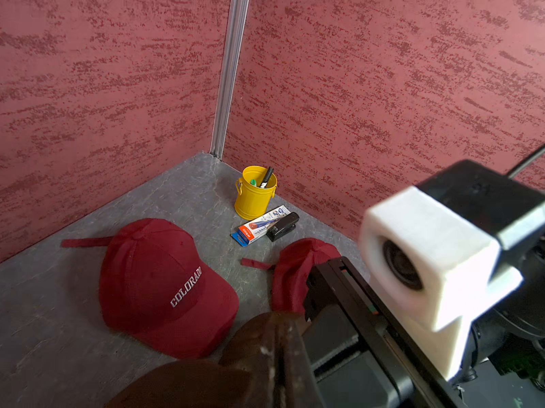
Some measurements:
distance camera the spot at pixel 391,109 Looks like 0.566 m.
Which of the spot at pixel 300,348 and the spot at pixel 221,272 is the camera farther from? The more distant is the spot at pixel 221,272.
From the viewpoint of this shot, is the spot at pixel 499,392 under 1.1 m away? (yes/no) Yes
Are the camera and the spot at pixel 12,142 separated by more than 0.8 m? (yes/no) No
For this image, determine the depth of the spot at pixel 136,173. Maybe 0.590 m.
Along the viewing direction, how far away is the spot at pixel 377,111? I'd estimate 0.581 m.
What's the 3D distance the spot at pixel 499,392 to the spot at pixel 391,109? 0.675 m or so.
